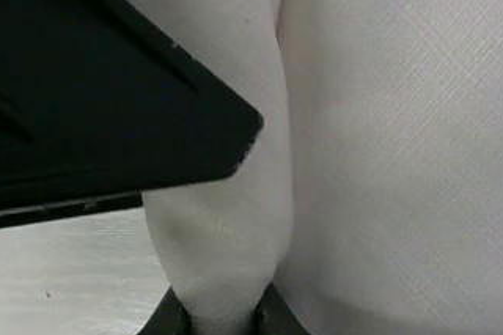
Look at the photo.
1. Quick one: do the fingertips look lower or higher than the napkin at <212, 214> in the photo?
lower
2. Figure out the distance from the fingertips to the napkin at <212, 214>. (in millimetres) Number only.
29
